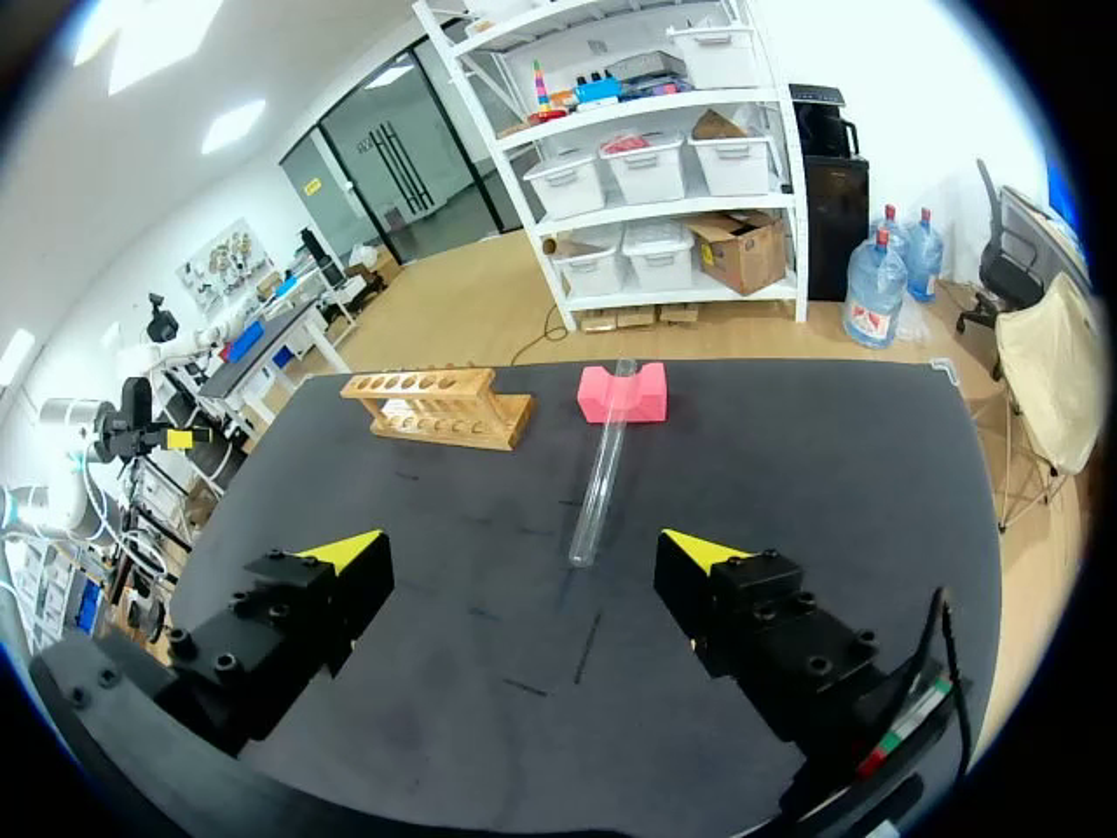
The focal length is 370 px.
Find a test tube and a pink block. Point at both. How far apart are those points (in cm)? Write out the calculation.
Test tube: at (596, 507), depth ≈ 30.1 cm
Pink block: at (641, 393), depth ≈ 32.3 cm
Offset in the image plane ≈ 10.6 cm
Depth offset = 32.3 − 30.1 = 2.2 cm
Straight-line distance = √(offset in the image plane² + depth offset²) = √(10.6² + 2.2²) = 10.8 cm
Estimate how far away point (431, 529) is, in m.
0.349
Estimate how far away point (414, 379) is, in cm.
39.5
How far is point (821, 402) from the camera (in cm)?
27.7
